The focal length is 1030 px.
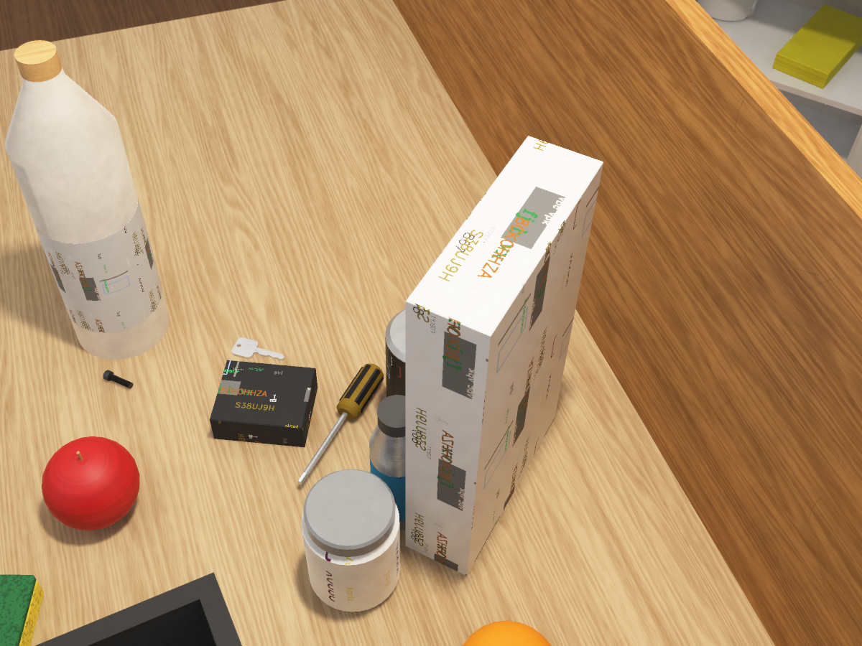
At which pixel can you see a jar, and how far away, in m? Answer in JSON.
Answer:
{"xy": [351, 540], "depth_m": 0.735}

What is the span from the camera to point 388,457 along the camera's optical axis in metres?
0.780

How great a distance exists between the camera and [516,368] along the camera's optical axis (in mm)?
698

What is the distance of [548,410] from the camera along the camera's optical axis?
885 millimetres

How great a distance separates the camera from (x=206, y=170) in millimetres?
1144

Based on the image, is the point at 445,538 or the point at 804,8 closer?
the point at 445,538

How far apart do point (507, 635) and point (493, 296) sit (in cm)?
26.2

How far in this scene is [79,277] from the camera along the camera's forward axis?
2.894 feet

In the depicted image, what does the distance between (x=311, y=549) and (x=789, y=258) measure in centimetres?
39.0

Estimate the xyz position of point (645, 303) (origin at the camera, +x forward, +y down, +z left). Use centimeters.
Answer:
(86.7, -1.6, -18.1)

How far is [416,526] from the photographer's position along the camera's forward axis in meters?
0.813

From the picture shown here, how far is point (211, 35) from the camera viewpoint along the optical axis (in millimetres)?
1310

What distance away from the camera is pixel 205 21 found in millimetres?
1329

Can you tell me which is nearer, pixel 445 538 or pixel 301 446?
pixel 445 538

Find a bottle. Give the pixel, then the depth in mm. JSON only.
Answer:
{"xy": [85, 209], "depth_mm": 826}

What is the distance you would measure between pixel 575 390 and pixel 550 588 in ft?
0.663

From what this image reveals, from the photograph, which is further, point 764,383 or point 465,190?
point 465,190

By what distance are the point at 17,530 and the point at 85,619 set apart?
106mm

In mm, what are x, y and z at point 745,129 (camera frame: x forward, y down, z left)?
(663, -125, -203)
